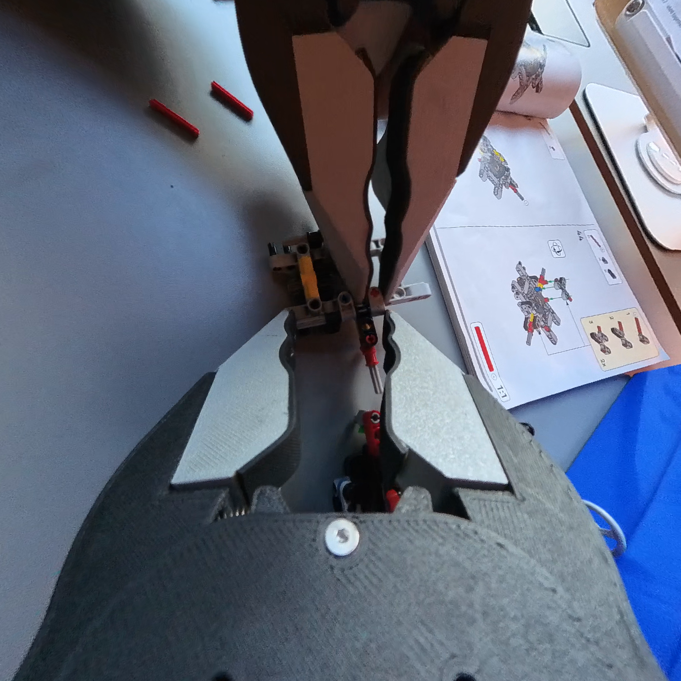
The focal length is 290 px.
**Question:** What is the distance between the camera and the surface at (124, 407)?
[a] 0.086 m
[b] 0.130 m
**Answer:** [b] 0.130 m

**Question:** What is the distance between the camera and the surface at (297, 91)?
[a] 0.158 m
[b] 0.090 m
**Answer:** [b] 0.090 m

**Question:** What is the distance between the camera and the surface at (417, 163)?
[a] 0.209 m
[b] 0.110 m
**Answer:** [b] 0.110 m

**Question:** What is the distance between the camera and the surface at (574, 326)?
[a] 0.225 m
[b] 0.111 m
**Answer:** [a] 0.225 m

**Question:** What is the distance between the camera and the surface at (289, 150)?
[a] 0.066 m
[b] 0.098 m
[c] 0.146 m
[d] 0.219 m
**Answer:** [b] 0.098 m

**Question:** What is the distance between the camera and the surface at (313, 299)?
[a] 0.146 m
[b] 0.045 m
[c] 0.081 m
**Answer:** [a] 0.146 m

